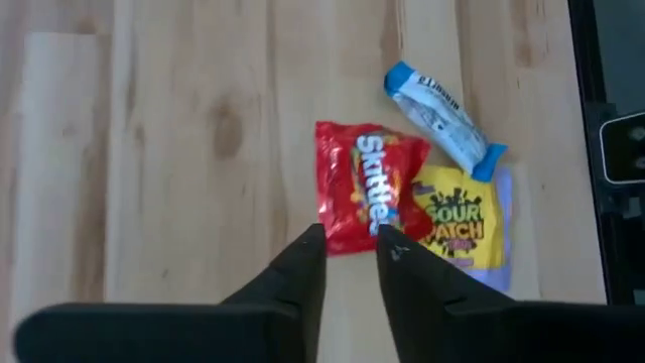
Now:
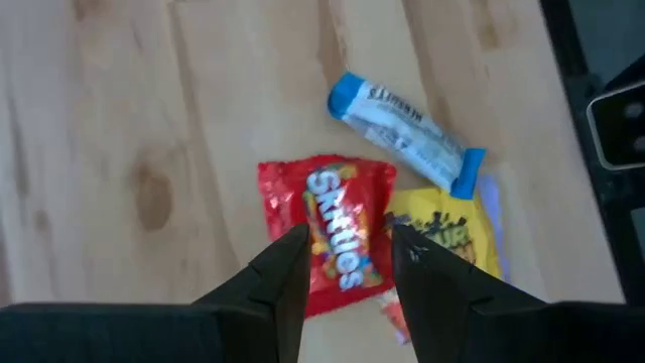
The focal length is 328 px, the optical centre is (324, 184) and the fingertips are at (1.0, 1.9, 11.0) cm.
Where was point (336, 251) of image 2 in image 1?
[371, 201]
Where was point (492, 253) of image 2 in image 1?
[498, 234]
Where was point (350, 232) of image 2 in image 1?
[385, 187]
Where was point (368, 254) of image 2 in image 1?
[397, 207]
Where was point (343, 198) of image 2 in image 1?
[383, 160]
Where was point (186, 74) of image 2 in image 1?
[272, 38]
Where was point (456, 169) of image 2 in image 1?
[479, 155]
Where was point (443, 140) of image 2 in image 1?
[473, 129]
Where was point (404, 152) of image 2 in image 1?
[439, 133]
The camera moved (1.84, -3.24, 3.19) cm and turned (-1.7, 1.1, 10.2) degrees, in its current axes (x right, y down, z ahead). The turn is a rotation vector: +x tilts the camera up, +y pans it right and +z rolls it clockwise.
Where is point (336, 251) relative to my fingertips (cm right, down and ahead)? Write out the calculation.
Match in image 1: (371, 201)
Lens distortion: small
Corrected for the turn = (371, 201) rotated by (1.7, -1.1, -10.2) degrees = (366, 183)
Shift in y = 183 - 251 = -68 px
Pixels from centre = 183 - 184 = -1 px
Depth = (focal length * move down - pixels from centre * move ahead) / shift = (328 * (-3.24) - (-1) * 3.19) / (-68) = (-1062.72 - (-3.19)) / (-68) = -1059.53 / (-68) = 15.6 cm
Right of the camera = (x - centre x) * depth / focal length = (336 - 324) * 15.6 / 328 = 0.6 cm
Down from the camera = (y - centre y) * depth / focal length = (251 - 184) * 15.6 / 328 = 3.2 cm
From the fingertips = (right, down, depth) - fingertips = (0.6, 3.2, 15.6) - (1.0, 1.9, 11.0) = (-0.4, 1.3, 4.6) cm
Is that point where the fingertips would close? no
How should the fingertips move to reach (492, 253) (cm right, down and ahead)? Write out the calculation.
Match in image 1: (498, 234)
Lens distortion: small
Corrected for the turn = (498, 234) rotated by (1.7, -1.1, -10.2) degrees = (495, 193)
Shift in y = 193 - 253 = -60 px
Pixels from centre = 193 - 184 = 9 px
Depth = (focal length * move down - pixels from centre * move ahead) / shift = (328 * (-3.24) - 9 * 3.19) / (-60) = (-1062.72 - 28.71) / (-60) = -1091.43 / (-60) = 18.2 cm
Right of the camera = (x - centre x) * depth / focal length = (492 - 324) * 18.2 / 328 = 9.3 cm
Down from the camera = (y - centre y) * depth / focal length = (253 - 184) * 18.2 / 328 = 3.8 cm
From the fingertips = (right, down, depth) - fingertips = (9.3, 3.8, 18.2) - (1.0, 1.9, 11.0) = (8.3, 1.9, 7.2) cm
Is that point where the fingertips would close? no
